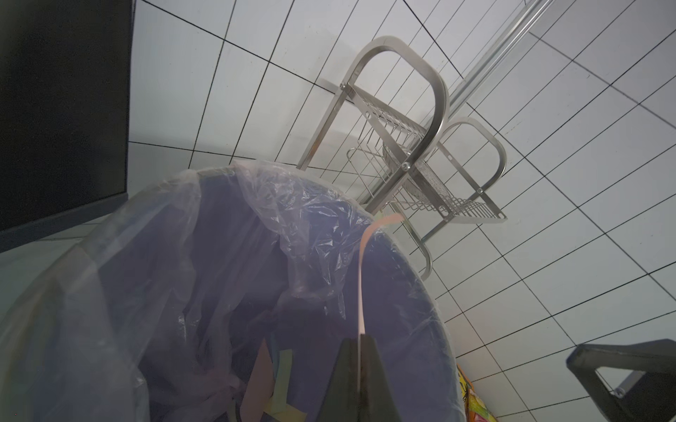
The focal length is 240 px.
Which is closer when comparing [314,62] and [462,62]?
[314,62]

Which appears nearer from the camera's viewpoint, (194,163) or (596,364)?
(596,364)

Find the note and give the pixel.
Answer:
(361, 285)

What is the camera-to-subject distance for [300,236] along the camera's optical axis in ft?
0.717

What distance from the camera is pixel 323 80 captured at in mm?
380

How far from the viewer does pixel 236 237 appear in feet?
0.648

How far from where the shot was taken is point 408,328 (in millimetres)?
199

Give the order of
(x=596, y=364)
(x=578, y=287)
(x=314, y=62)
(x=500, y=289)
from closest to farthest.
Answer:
(x=596, y=364) < (x=314, y=62) < (x=578, y=287) < (x=500, y=289)

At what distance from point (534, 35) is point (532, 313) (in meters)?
0.563

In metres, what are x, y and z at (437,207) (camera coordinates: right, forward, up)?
(0.100, 0.255, 0.003)

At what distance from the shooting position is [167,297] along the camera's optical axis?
15.5cm

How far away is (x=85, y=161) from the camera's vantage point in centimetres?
17.2

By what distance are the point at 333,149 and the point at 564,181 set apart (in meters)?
0.476

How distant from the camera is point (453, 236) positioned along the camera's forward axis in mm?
627

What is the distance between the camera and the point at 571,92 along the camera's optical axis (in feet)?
1.544

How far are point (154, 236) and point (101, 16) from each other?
0.125 m

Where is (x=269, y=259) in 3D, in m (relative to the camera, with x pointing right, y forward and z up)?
(-0.073, 0.229, -0.044)

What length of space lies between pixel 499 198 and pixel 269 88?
0.535 meters
